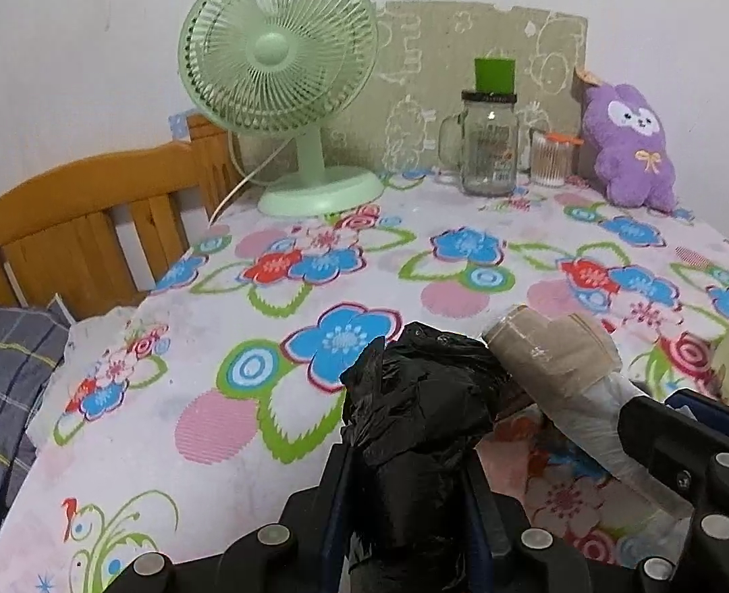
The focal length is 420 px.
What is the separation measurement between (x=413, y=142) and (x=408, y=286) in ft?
1.239

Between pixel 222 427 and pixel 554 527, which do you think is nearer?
pixel 554 527

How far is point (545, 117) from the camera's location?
587mm

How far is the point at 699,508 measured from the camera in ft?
0.170

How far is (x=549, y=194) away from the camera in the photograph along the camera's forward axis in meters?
0.530

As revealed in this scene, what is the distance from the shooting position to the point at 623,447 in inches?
4.01

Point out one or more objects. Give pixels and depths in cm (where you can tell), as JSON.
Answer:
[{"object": "floral-covered table", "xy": [329, 282], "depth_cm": 36.3}, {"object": "purple plush toy", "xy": [630, 146], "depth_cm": 47.5}, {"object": "crumpled black plastic bag", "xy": [419, 419], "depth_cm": 10.3}, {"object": "glass jar", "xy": [488, 146]}, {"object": "green desk fan", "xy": [288, 81], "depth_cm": 39.0}, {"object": "small cotton-swab cup", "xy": [551, 155], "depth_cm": 54.0}]

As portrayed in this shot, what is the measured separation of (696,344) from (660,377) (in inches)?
2.50

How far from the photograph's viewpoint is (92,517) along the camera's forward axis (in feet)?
0.578

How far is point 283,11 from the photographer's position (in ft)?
1.137

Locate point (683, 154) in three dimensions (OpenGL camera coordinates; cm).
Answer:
(57.1, 28.8, -56.7)

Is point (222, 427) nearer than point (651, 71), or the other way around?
point (222, 427)

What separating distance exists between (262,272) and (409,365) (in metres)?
0.297

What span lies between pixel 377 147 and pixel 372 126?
36 mm

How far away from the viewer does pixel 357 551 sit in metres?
0.093

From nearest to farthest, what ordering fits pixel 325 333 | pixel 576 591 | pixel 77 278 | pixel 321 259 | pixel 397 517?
pixel 576 591 → pixel 397 517 → pixel 325 333 → pixel 321 259 → pixel 77 278

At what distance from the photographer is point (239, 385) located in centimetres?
26.1

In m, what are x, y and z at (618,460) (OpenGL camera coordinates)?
(0.080, -0.050, -0.106)
